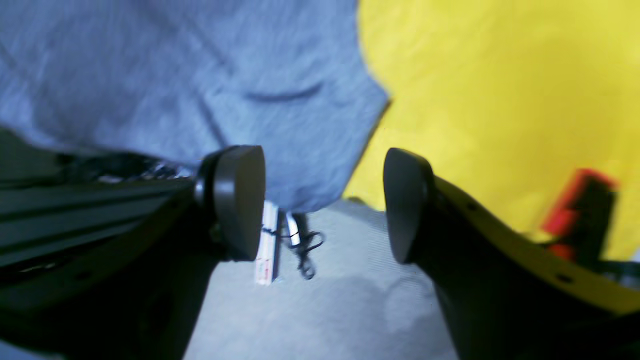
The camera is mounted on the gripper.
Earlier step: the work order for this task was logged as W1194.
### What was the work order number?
The work order was logged as W1194.

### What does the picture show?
Two dark gripper fingers are over a pale grey surface with blue and yellow fabric and a few small items lying on it.

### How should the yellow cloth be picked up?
Pinch a loose fold or edge of it gently and lift slowly so it doesn't snag.

### The point near column 200, row 90 — depth?
0.256 metres

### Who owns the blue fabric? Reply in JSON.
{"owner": null, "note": "can't tell from the photo"}

